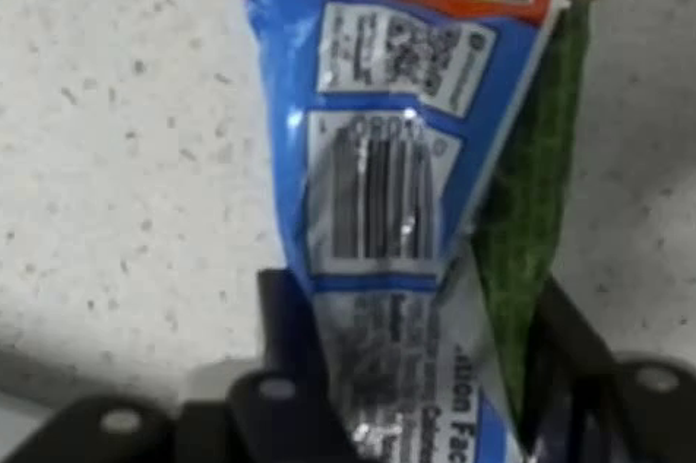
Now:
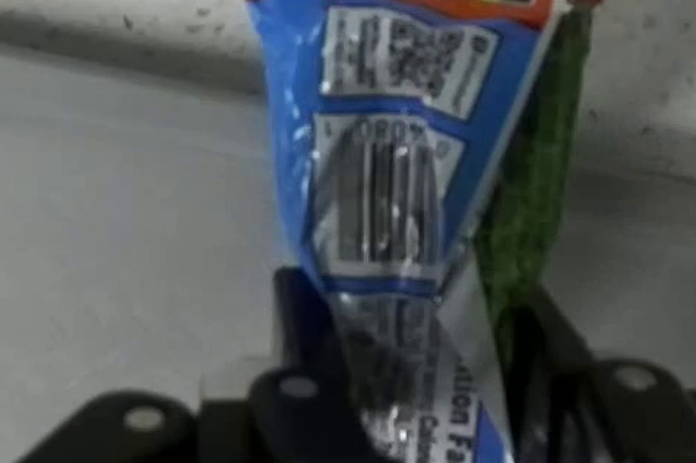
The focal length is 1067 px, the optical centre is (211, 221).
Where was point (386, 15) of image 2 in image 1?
moved
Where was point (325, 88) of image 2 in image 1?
moved
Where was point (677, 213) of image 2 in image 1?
out of view
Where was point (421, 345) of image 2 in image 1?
moved
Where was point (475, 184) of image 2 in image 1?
moved
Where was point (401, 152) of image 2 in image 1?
moved
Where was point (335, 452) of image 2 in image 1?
on the gripper
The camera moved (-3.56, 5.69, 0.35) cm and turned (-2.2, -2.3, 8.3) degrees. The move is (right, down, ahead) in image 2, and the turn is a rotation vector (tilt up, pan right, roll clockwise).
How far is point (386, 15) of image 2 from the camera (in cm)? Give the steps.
In image 1: it moved, so can't triangulate
Depth by eye ≈ 14.2 cm
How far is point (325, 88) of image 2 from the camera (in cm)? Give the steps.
In image 1: it moved, so can't triangulate
Depth by eye ≈ 14.5 cm
